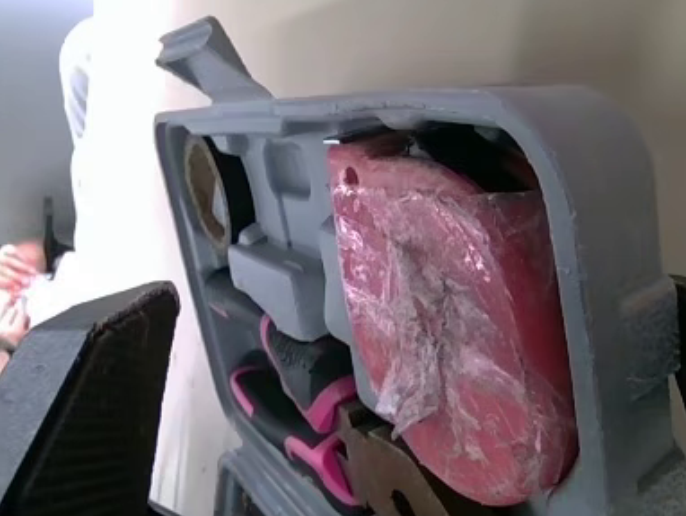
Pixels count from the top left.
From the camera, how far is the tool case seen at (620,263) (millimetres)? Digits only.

79

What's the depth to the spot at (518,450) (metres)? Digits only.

0.098

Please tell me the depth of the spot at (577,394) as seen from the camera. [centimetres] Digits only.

8.7

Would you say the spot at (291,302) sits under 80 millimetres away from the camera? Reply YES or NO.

NO

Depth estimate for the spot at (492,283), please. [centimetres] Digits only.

9.0

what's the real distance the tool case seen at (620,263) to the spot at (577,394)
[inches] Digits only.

0.7

